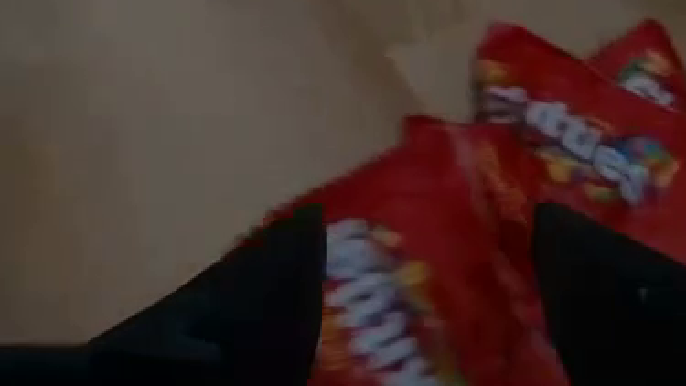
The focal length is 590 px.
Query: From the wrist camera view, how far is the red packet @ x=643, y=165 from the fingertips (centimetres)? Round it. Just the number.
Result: 8
